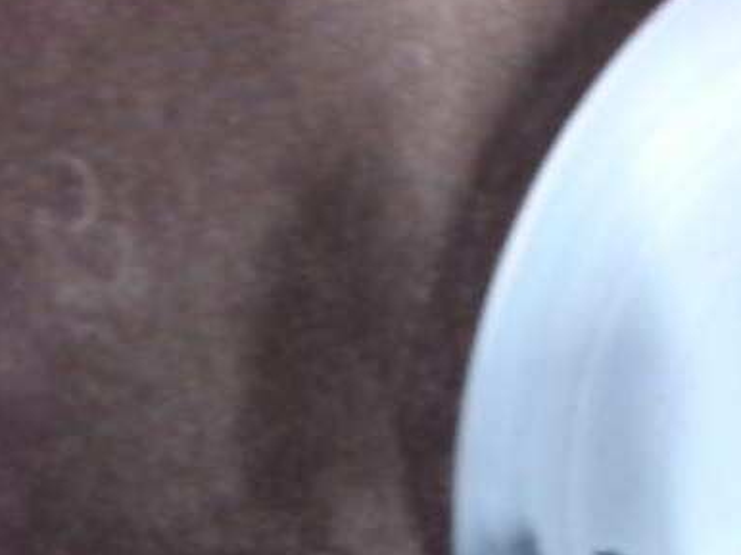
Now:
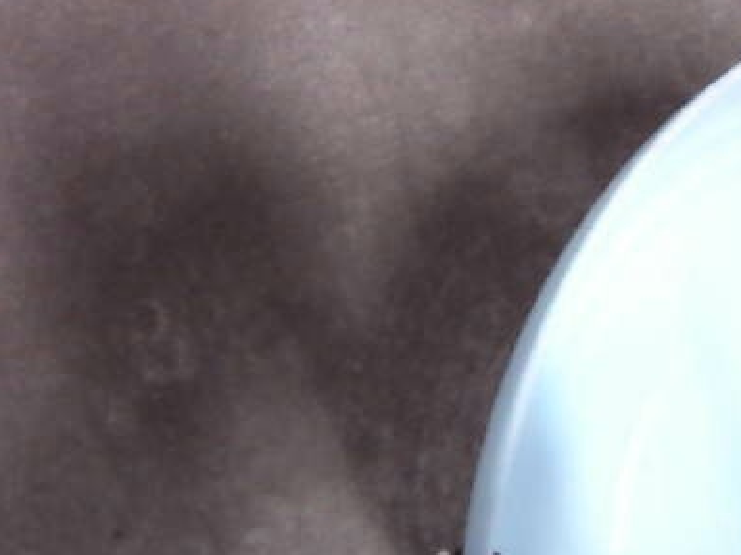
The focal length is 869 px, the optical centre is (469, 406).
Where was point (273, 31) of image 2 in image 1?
out of view
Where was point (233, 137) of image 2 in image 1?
out of view
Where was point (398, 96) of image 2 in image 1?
out of view
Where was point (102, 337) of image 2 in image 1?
out of view
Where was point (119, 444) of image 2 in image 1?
[20, 409]
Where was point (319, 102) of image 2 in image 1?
out of view
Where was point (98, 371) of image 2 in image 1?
out of view
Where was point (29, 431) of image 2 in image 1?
out of view
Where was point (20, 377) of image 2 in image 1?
out of view
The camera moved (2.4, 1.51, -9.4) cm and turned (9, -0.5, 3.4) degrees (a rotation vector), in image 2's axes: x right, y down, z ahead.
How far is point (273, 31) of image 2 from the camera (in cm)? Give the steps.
Match in image 1: out of view, so can't triangulate
Estimated depth ≈ 25.4 cm
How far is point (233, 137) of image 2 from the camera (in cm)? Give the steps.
Match in image 1: out of view, so can't triangulate
Estimated depth ≈ 24.6 cm
